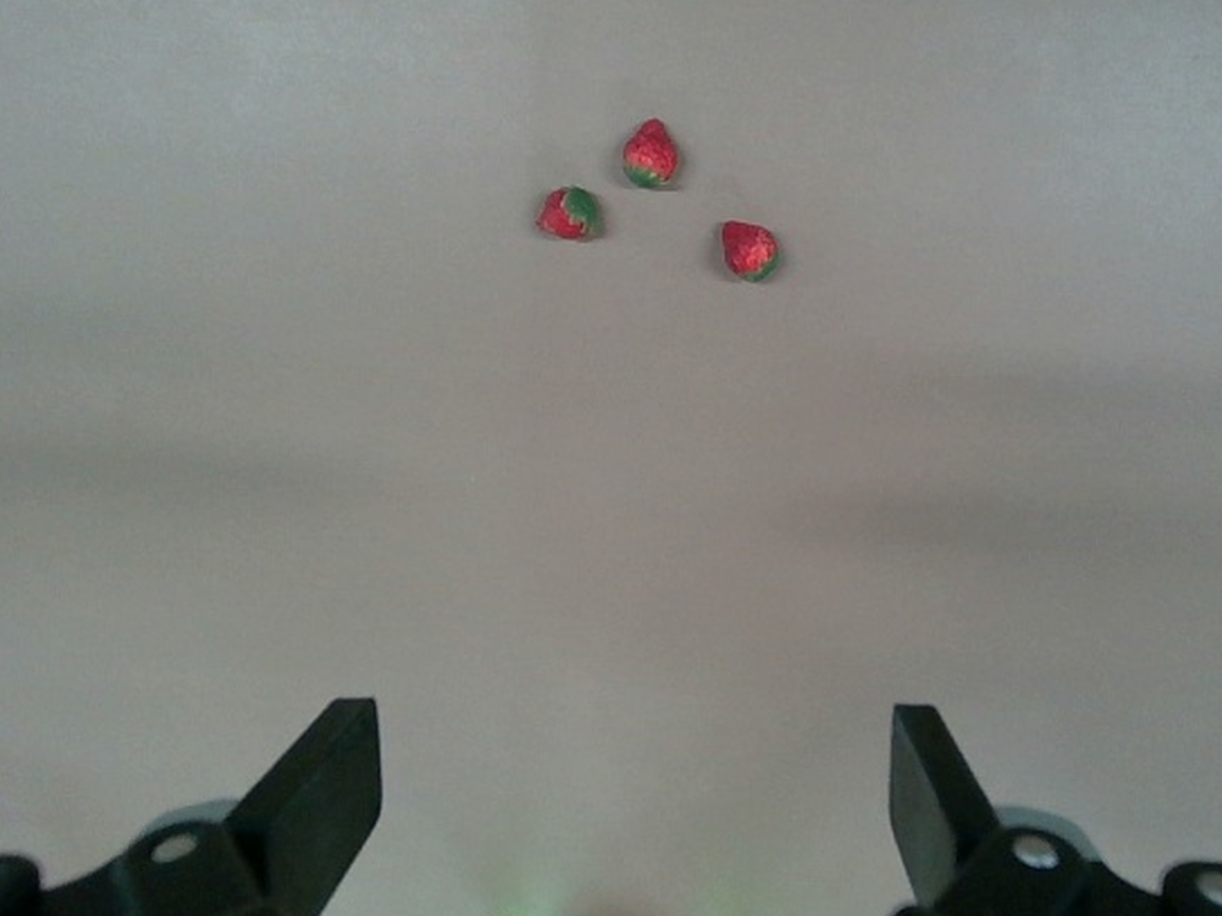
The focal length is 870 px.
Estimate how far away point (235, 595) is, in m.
0.599
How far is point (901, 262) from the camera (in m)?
0.544
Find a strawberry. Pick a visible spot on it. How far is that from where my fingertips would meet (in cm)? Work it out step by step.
Where the fingertips would meet: pixel (643, 723), depth ≈ 16.4 cm
Strawberry: pixel (653, 156), depth ≈ 50.3 cm
Forward = object depth − fingertip depth = 50.3 − 16.4 = 33.9 cm
Right of the fingertips ≈ -1.7 cm
Down from the fingertips ≈ -20.4 cm
Total distance = √(forward² + right² + down²) = √(33.9² + (-1.7)² + (-20.4)²) = 39.6 cm
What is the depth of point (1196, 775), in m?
0.646
